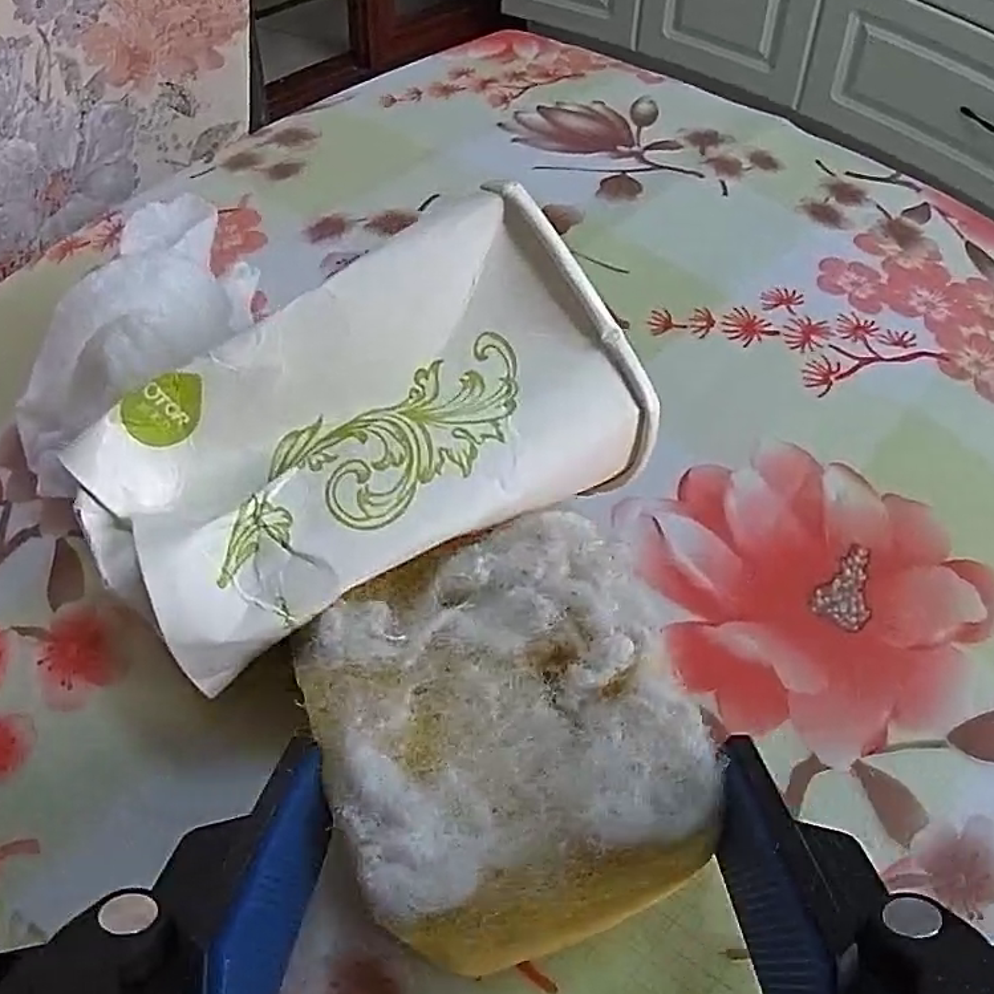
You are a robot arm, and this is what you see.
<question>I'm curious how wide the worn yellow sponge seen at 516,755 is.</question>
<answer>5.2 centimetres</answer>
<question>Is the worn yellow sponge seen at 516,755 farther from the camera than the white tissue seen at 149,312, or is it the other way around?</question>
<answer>the white tissue</answer>
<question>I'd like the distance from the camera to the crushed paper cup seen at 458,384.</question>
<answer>12.9 centimetres</answer>
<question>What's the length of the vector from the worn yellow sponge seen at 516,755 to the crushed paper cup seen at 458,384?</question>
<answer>5.8 centimetres</answer>
